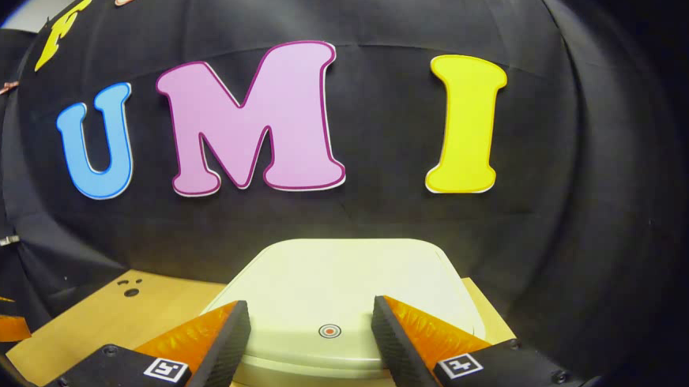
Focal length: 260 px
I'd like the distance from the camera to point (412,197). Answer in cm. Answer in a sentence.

Point (412,197) has a depth from the camera of 46.1 cm.

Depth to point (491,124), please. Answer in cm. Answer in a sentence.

Point (491,124) has a depth from the camera of 39.7 cm.

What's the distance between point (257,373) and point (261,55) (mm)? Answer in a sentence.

The actual distance between point (257,373) and point (261,55) is close to 469 mm.

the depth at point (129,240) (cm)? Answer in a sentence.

The camera sees point (129,240) at a depth of 50.4 cm.

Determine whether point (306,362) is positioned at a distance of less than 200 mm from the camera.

yes

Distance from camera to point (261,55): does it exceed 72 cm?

no

